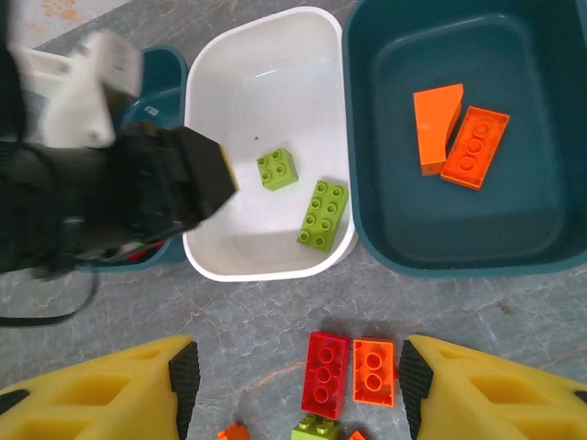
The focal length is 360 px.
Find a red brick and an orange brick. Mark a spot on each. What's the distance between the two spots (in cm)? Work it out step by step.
Red brick: pixel (326, 371), depth ≈ 30.3 cm
Orange brick: pixel (373, 371), depth ≈ 28.5 cm
Gap in the image plane ≈ 3.7 cm
Depth gap = 30.3 - 28.5 = 1.8 cm
Straight-line distance = √(gap in the image plane² + depth gap²) = √(3.7² + 1.8²) = 4.1 cm
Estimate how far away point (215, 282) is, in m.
0.381
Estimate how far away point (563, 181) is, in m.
0.268
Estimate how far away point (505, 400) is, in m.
0.071
